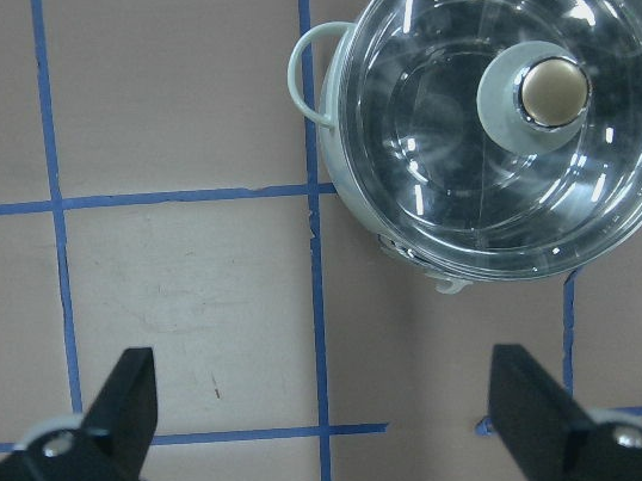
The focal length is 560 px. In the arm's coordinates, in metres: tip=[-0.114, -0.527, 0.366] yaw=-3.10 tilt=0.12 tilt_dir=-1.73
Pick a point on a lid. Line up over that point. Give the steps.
Lid: pixel (495, 108)
Going straight down, the gripper lands at: (293, 232)
Offset right in the image ≈ 0.120 m
Offset up in the image ≈ 0.092 m
Image right, in the arm's axes = (cos(yaw), sin(yaw)) = (cos(-3.10), sin(-3.10)) = (-0.999, -0.042)
Image up, in the arm's axes = (-sin(yaw), cos(yaw)) = (0.042, -0.999)
Move = offset right × image right + offset up × image up = 0.120 × (-0.999, -0.042) + 0.092 × (0.042, -0.999) = (-0.116, -0.097) m
Goal = tip + move = (-0.114, -0.527) + (-0.116, -0.097) = (-0.230, -0.624) m
Length of the move = √((-0.116)² + (-0.097)²) = 0.151 m
Lined up before the move (within 0.02 m)? 0.151 ≥ 0.02, so no
